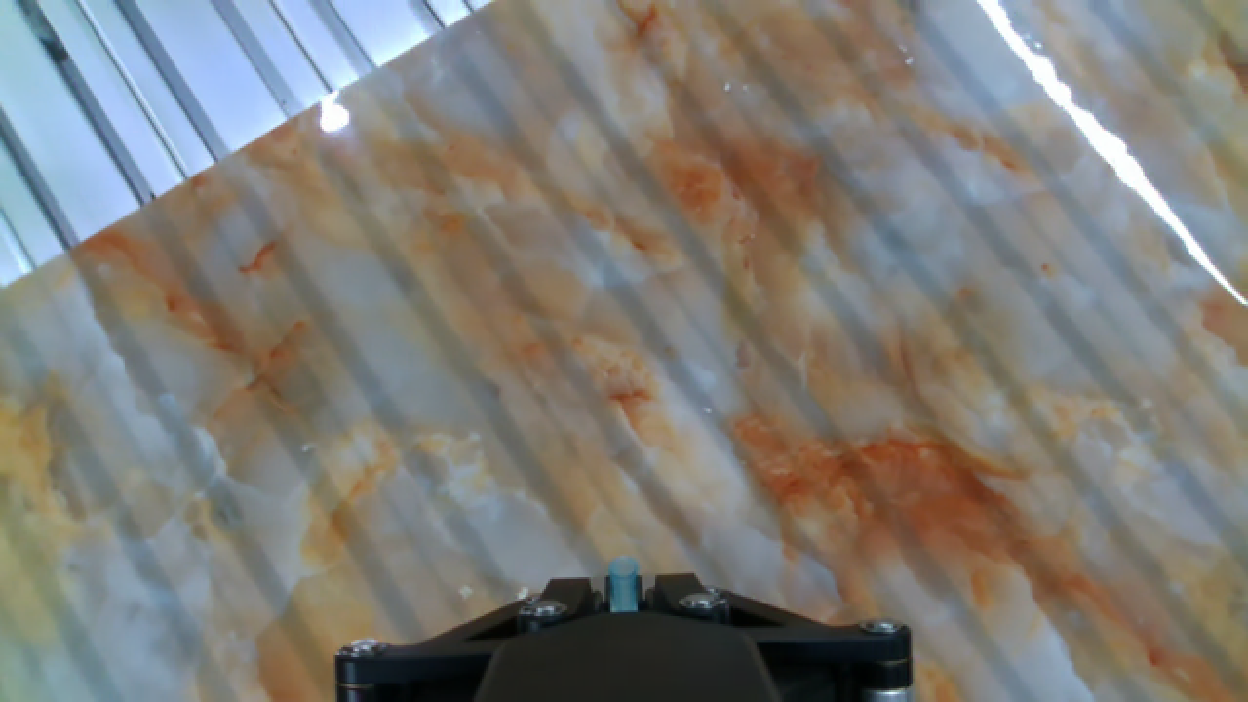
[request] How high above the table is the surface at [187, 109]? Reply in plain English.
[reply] Its height is 0 mm.
